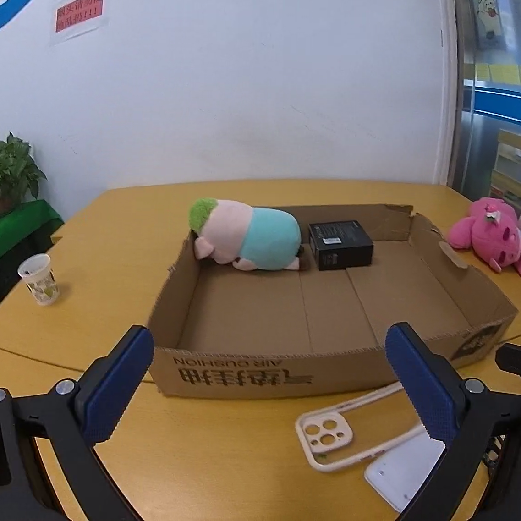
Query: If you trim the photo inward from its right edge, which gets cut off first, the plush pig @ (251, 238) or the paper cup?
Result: the plush pig
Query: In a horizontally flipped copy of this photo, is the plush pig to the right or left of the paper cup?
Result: left
